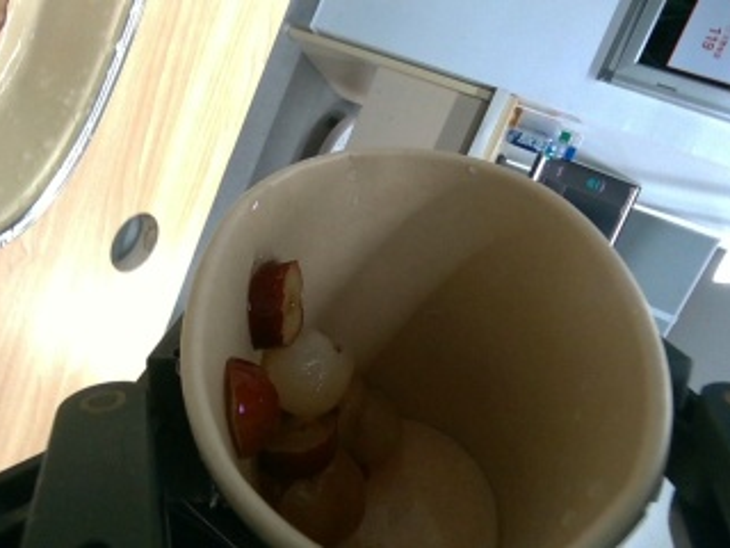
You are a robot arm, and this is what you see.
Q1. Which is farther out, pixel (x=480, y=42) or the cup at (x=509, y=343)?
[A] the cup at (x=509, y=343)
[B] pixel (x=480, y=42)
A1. [B]

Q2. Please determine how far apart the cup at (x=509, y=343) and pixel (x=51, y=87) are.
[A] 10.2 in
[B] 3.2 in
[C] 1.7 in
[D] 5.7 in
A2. [D]

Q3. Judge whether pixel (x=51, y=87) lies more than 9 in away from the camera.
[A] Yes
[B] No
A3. [B]

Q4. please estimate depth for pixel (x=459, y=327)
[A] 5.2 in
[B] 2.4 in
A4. [A]

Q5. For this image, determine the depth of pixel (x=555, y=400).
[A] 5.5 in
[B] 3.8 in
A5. [B]

